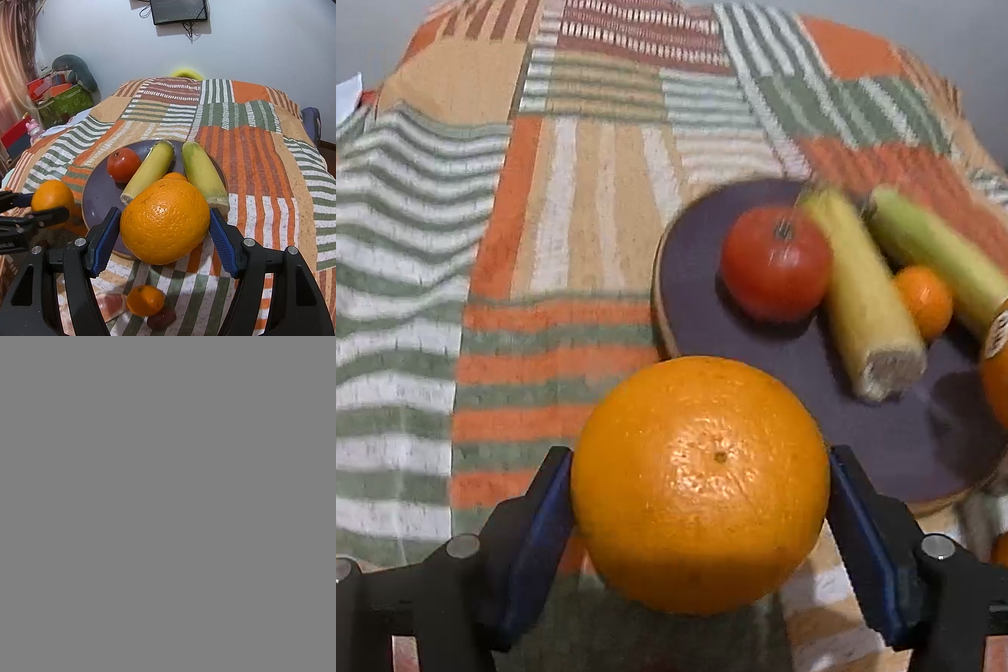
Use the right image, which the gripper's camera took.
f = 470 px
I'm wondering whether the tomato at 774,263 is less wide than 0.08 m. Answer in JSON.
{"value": true}
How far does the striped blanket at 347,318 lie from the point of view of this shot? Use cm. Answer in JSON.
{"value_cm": 16.2}
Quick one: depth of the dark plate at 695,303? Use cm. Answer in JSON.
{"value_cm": 19.2}
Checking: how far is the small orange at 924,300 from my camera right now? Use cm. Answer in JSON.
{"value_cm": 20.3}
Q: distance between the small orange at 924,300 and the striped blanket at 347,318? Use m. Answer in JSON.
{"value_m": 0.266}
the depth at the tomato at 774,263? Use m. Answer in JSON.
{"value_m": 0.177}
